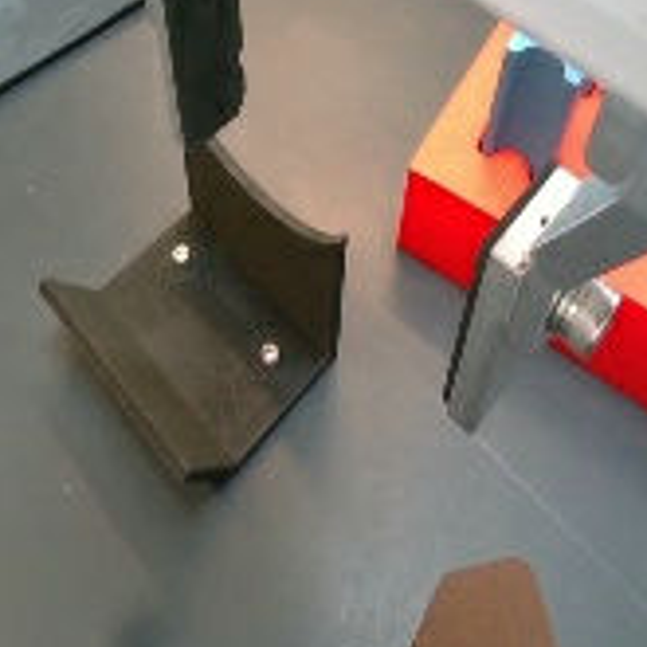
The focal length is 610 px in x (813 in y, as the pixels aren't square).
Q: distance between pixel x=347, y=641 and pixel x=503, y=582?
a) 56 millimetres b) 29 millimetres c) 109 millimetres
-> c) 109 millimetres
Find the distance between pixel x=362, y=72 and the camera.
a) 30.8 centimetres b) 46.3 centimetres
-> b) 46.3 centimetres
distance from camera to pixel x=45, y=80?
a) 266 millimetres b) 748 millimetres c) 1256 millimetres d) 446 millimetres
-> d) 446 millimetres
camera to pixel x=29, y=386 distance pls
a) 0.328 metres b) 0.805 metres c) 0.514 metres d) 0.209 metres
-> a) 0.328 metres
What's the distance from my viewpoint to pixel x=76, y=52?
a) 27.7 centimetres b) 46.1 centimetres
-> b) 46.1 centimetres
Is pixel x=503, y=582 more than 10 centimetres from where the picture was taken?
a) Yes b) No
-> a) Yes
